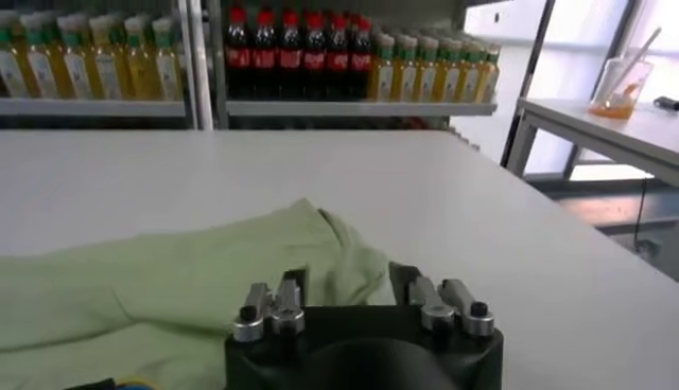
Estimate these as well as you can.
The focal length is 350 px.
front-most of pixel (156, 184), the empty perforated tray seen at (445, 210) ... No empty perforated tray in this image
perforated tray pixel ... Not in this picture
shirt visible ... 1
